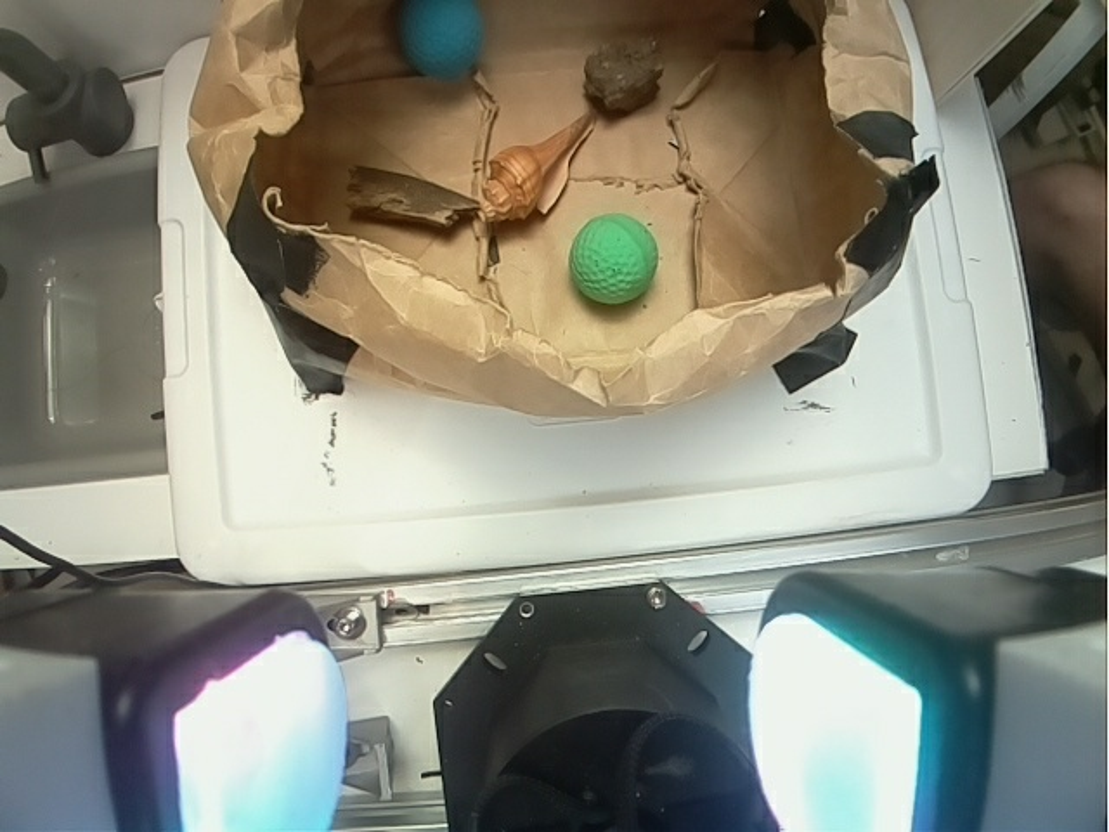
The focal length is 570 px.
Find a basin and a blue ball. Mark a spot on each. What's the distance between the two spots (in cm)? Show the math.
Basin: pixel (70, 330), depth ≈ 31.9 cm
Blue ball: pixel (439, 37), depth ≈ 25.5 cm
Gap across the image ≈ 26.0 cm
Depth gap = 31.9 - 25.5 = 6.4 cm
Distance = √(gap across the image² + depth gap²) = √(26.0² + 6.4²) = 26.8 cm
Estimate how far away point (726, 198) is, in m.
0.28
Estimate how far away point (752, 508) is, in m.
0.28
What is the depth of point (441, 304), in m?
0.16
